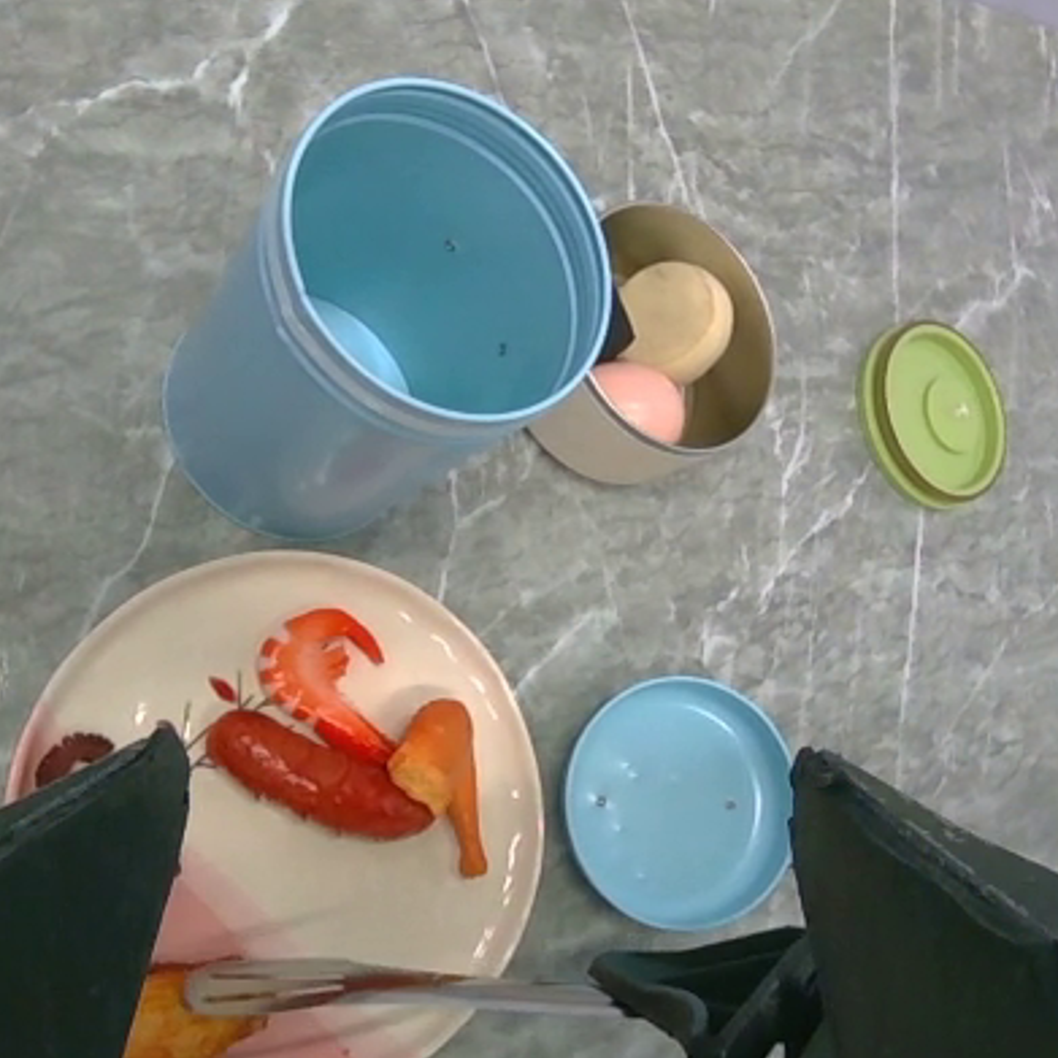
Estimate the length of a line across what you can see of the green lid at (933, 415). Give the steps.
Physical span ≈ 10.7 cm
Edge pixels: (904, 329), (962, 501)
Apparent span = √((962 - 904)² + (501 - 329)²) = 182 px
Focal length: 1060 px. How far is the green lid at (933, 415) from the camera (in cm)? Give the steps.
Distance = focal length × physical span / apparent span = 1060 × 10.7 / 182 = 62.3 cm
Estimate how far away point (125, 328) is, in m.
0.408
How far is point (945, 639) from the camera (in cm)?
62.1
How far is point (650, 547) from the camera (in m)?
0.521
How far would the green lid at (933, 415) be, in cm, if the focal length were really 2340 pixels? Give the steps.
Distance = focal length × physical span / apparent span = 2340 × 10.7 / 182 = 137.6 cm
